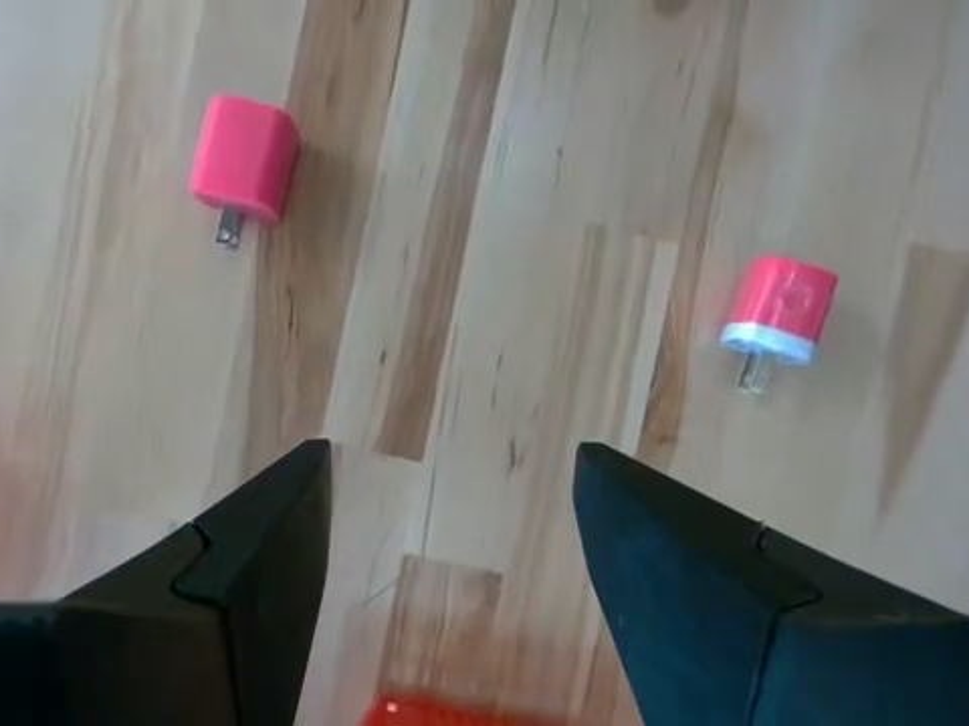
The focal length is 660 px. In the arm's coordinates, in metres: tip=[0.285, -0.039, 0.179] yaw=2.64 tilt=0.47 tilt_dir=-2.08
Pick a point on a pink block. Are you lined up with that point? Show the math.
Pink block: pixel (247, 152)
Where the gripper would land: (415, 461)
Error right in the picture ≈ -0.065 m
Error up in the picture ≈ 0.116 m
Picture right, in the arm's axes = (cos(yaw), sin(yaw)) = (cos(2.64), sin(2.64)) = (-0.877, 0.481)
Picture up, in the arm's axes = (-sin(yaw), cos(yaw)) = (-0.481, -0.877)
Move = error right · picture right + error up · picture up = -0.065 · (-0.877, 0.481) + 0.116 · (-0.481, -0.877) = (0.001, -0.133) m
Target = tip + move = (0.285, -0.039) + (0.001, -0.133) = (0.286, -0.172) m
Length of the move = √(0.001² + (-0.133)²) = 0.133 m
Lined up (within 0.02 m)? 0.133 ≥ 0.02, so no
